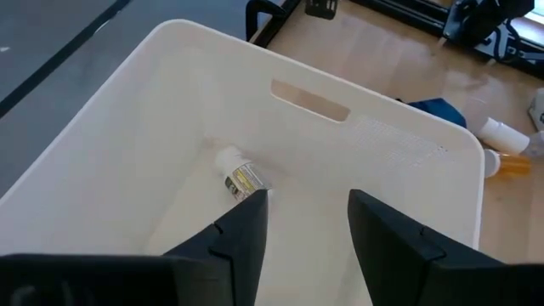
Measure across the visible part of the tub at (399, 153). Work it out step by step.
True size ≈ 32.3 cm
Edge pixels: (62, 131), (480, 215)
Size in pixels = √((480 - 62)² + (215 - 131)²) = 426 px
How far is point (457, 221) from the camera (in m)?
0.22
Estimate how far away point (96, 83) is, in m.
1.43
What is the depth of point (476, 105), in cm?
52.6
